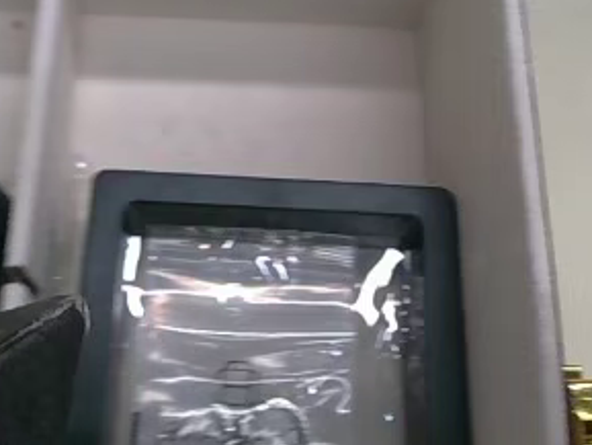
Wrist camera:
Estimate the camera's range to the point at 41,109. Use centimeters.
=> 14.7 centimeters.
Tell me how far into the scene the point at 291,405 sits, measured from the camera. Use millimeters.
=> 147 millimeters.
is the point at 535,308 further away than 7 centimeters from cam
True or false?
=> True.
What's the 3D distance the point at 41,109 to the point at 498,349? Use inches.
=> 3.5 inches.
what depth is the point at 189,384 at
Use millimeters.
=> 146 millimeters.
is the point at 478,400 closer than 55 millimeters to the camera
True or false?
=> False.
